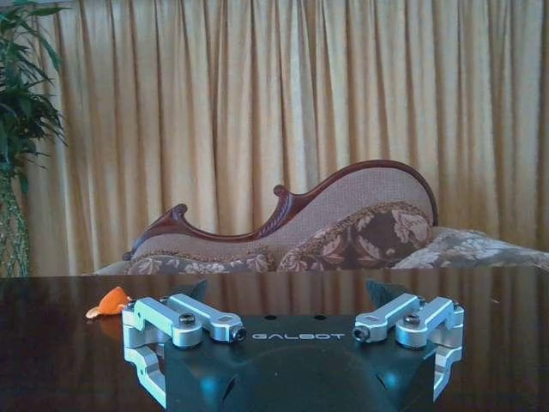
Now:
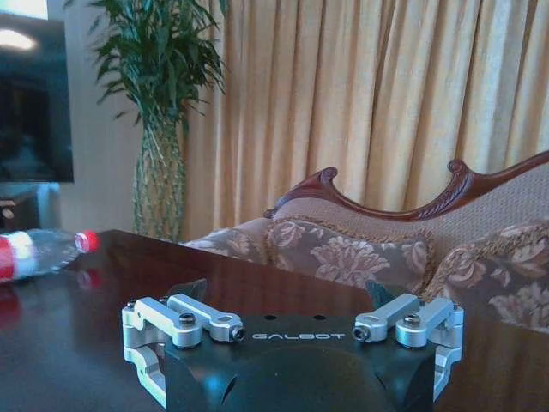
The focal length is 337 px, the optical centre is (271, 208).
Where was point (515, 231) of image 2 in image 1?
[322, 232]
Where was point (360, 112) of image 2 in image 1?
[204, 155]
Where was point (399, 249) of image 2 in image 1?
[245, 263]
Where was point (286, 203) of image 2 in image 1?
[143, 243]
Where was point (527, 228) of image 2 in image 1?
[329, 229]
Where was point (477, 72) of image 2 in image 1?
[287, 118]
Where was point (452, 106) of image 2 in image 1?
[275, 144]
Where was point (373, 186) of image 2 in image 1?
[225, 217]
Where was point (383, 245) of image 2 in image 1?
[231, 263]
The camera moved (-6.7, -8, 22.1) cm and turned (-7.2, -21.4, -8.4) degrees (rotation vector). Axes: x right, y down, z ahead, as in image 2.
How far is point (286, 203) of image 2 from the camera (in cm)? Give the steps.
Match in image 1: (143, 243)
Lens distortion: small
With the camera's turn undone = (143, 243) rotated by (7.2, 21.4, 8.4) degrees = (274, 190)
Parallax in y = 190 − 203 = -13 px
Pixels from centre = 190 − 208 = -18 px
Depth = (focal length × move down − pixels from centre × move ahead) / parallax = (337 × (-8) − (-18) × 22.1) / (-13) = (-2696 − (-397.8)) / (-13) = -2298.2 / (-13) = 176.8 cm
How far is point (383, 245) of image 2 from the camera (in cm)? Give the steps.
Match in image 1: (231, 263)
Lens distortion: small
With the camera's turn undone = (231, 263) rotated by (7.2, 21.4, 8.4) degrees = (354, 224)
Parallax in x = 354 − 383 = -29 px
Pixels from centre = 354 − 271 = 83 px
Depth = (focal length × move right − pixels from centre × move ahead) / parallax = (337 × (-6.7) − 83 × 22.1) / (-29) = (-2257.9 − 1834.3) / (-29) = -4092.2 / (-29) = 141.1 cm
